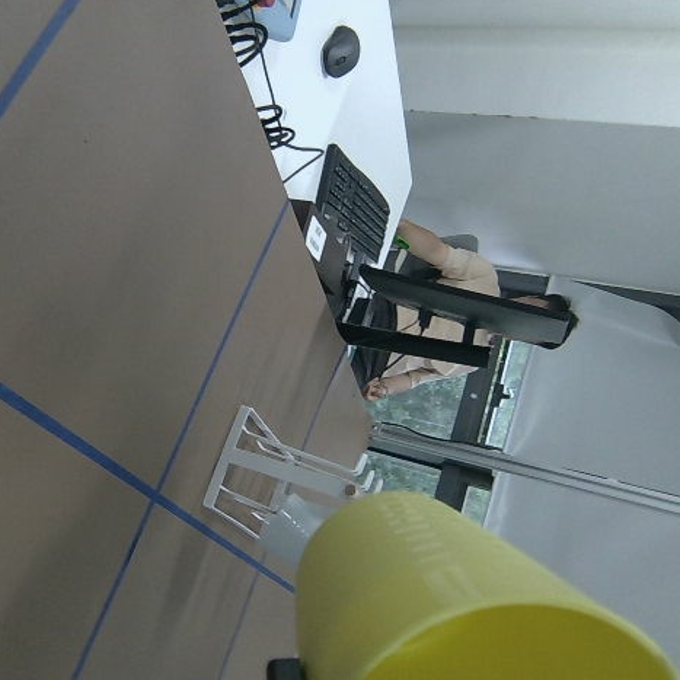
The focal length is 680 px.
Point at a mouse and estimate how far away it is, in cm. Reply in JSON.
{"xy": [342, 47], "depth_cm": 111.5}
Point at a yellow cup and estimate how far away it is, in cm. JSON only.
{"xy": [411, 593], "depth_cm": 15.1}
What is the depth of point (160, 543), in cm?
72.5
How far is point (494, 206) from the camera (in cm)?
268.9
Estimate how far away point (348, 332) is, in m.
1.318
